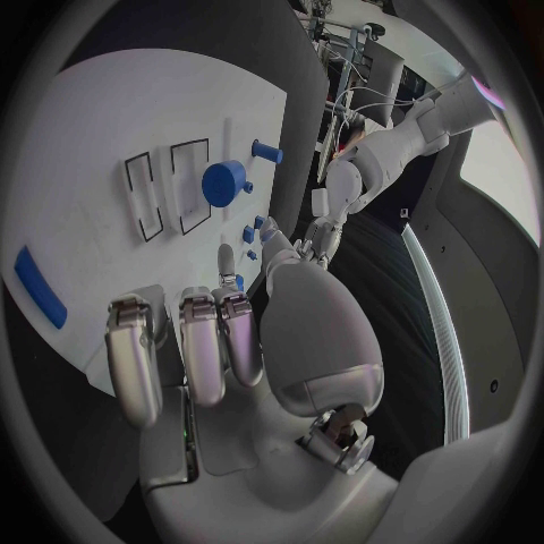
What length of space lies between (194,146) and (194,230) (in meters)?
0.08

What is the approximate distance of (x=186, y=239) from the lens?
0.16 meters

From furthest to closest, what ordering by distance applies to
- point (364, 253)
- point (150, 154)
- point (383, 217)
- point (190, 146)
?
point (383, 217) > point (364, 253) > point (190, 146) > point (150, 154)

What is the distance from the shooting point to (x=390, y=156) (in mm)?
235

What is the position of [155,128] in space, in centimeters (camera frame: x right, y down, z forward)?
(-8.8, -9.0, 7.9)

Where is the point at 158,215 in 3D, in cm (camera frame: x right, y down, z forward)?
(-9.9, -4.0, 11.3)

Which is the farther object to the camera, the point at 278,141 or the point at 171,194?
the point at 278,141

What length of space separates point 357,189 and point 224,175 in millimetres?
269

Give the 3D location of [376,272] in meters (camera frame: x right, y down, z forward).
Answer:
(1.043, 0.007, 1.251)

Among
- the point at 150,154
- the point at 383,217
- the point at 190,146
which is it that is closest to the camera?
the point at 150,154

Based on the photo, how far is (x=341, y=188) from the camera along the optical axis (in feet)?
0.93

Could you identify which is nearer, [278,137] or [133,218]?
[133,218]

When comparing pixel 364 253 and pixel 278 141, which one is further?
pixel 364 253

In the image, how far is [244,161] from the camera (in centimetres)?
19.7

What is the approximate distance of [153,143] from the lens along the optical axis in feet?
0.27

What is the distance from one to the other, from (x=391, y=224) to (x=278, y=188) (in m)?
2.93

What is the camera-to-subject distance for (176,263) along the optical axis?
0.16 meters

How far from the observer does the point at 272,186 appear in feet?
1.11

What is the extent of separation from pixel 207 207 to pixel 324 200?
0.810 ft

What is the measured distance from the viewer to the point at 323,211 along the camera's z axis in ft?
1.00

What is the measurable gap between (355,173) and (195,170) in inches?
11.46

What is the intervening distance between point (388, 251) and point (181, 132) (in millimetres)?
2193

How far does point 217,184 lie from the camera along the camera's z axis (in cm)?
12.4
